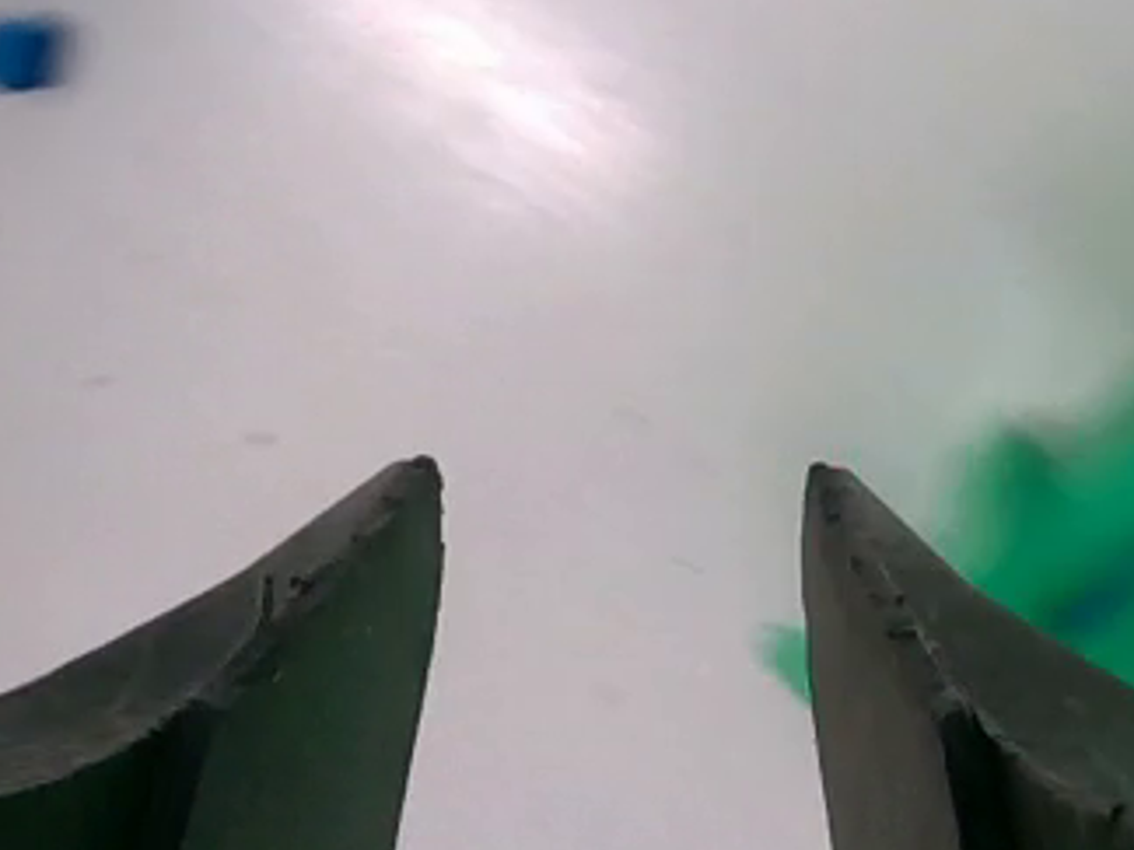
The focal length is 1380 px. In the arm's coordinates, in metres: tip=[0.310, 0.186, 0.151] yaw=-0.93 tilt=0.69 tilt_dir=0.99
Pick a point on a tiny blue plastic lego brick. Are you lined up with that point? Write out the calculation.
Tiny blue plastic lego brick: at (19, 50)
Where the gripper would land if it went straight down: (833, 265)
Offset right in the image ≈ -0.183 m
Offset up in the image ≈ 0.042 m
Image right, in the arm's axes = (cos(yaw), sin(yaw)) = (cos(-0.93), sin(-0.93)) = (0.598, -0.802)
Image up, in the arm's axes = (-sin(yaw), cos(yaw)) = (0.802, 0.598)
Move = offset right * image right + offset up * image up = -0.183 * (0.598, -0.802) + 0.042 * (0.802, 0.598) = (-0.076, 0.172) m
Target = tip + move = (0.310, 0.186) + (-0.076, 0.172) = (0.234, 0.358) m
Distance to move = sqrt((-0.076)^2 + 0.172^2) = 0.188 m
Lined up (within 0.02 m)? 0.188 >= 0.02, so no
